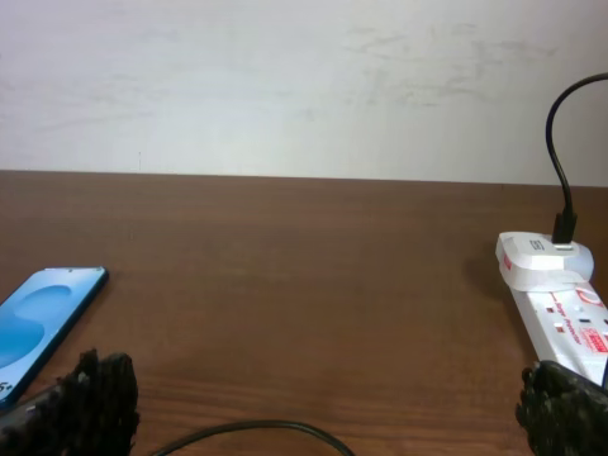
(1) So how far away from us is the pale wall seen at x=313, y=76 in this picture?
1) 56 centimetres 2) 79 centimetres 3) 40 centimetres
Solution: 1
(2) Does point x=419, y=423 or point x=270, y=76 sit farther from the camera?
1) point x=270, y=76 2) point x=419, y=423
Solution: 1
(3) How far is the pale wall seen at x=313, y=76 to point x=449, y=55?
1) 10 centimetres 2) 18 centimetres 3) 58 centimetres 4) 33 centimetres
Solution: 2
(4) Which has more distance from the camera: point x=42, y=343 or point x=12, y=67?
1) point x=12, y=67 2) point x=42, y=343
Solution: 1
